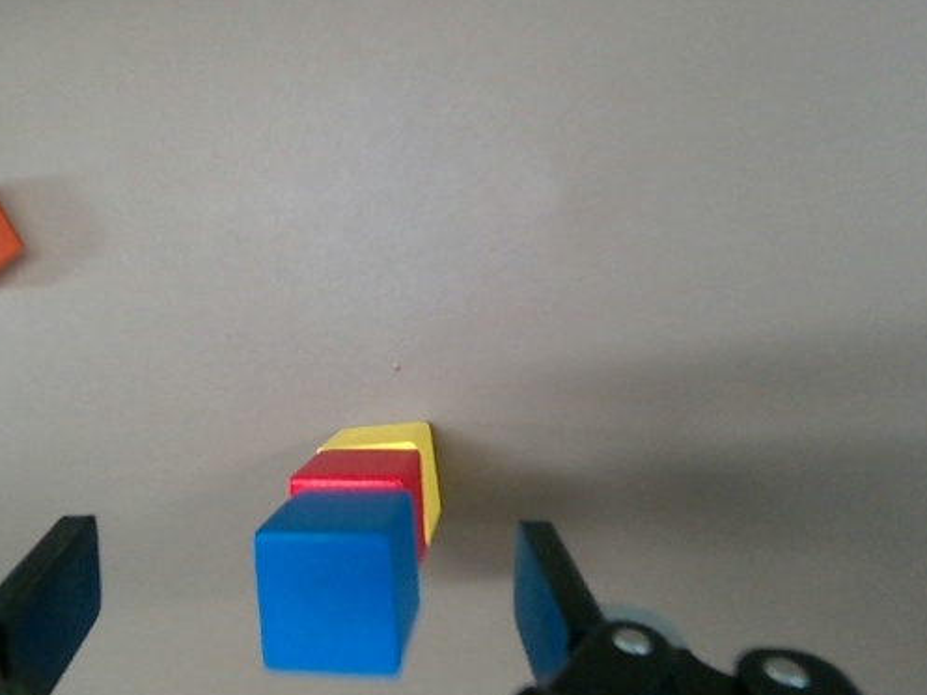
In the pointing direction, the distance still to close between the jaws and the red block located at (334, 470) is 14.0 centimeters.
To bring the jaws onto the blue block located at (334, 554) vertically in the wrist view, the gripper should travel 3.8 centimeters down.
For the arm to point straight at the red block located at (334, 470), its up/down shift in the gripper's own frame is 3.8 centimeters down.
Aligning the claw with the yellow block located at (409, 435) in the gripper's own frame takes 3.6 centimeters to the right and 4.1 centimeters down.
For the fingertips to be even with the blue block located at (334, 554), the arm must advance 6.6 centimeters.
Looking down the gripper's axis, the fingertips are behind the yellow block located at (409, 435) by 19.4 centimeters.
